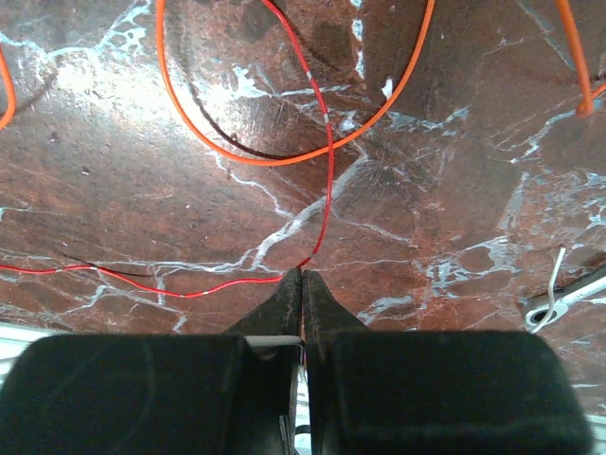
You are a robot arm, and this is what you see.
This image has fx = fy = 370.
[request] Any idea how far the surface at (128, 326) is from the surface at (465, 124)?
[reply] 0.206 m
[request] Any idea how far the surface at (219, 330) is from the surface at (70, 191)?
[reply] 0.111 m
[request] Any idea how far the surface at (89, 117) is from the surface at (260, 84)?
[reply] 0.063 m
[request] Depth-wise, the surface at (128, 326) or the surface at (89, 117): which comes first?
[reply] the surface at (89, 117)
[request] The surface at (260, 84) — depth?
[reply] 0.124 m
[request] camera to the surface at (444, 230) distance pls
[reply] 0.168 m
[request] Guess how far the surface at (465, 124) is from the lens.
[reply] 0.134 m
